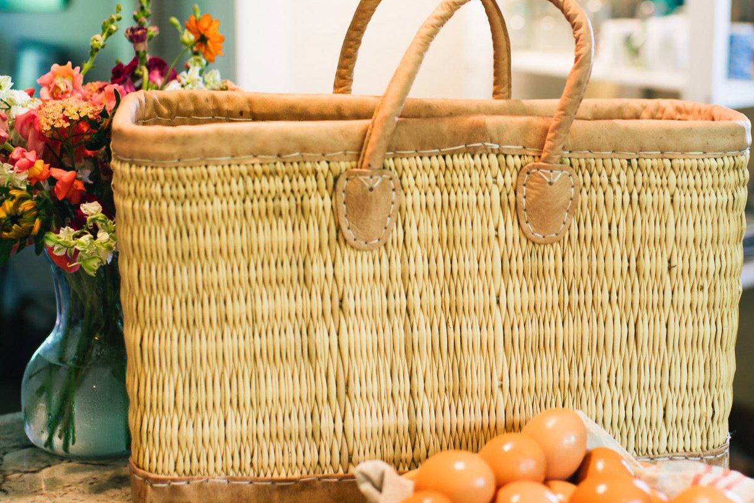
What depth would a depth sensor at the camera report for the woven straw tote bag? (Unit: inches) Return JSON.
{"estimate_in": 42.2}
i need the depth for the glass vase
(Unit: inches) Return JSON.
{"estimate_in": 47.4}
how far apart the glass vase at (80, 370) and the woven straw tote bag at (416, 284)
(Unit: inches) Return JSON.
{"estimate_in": 12.5}
